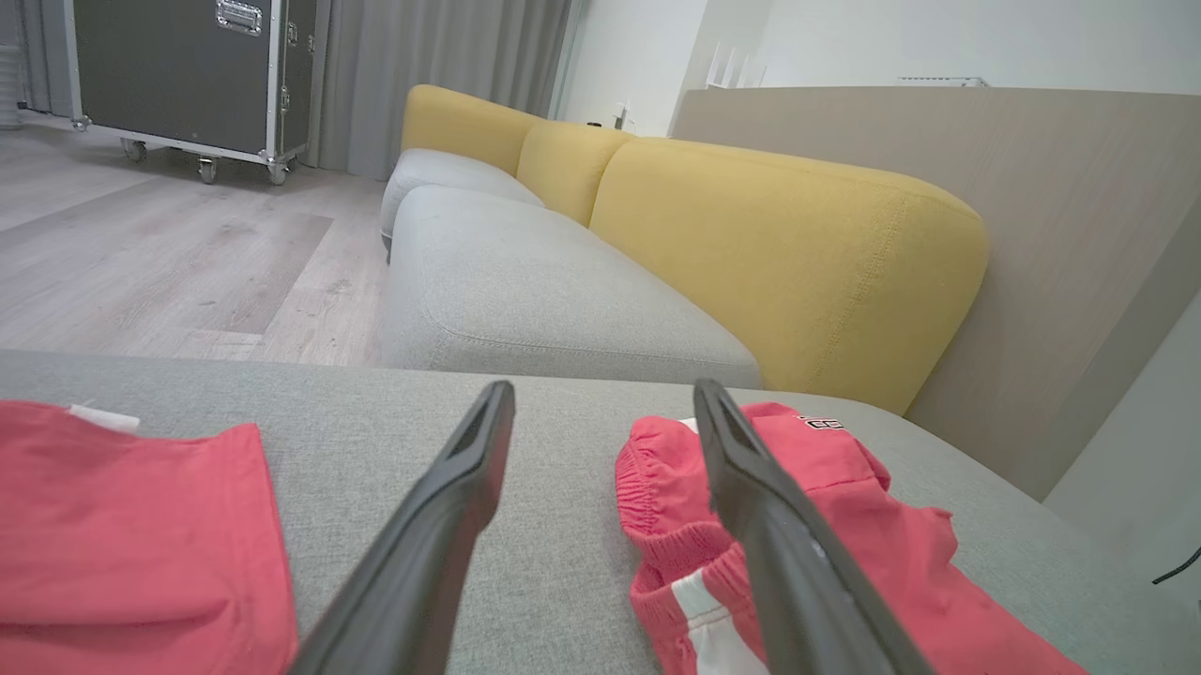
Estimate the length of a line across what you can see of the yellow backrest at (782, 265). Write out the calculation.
True size: about 41.3 cm
Endpoints: (761, 373), (804, 158)
Apparent size = sqrt((804 - 761)^2 + (373 - 158)^2) = 219 px
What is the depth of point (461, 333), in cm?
55.2
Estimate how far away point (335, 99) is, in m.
2.790
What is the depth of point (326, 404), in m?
0.288
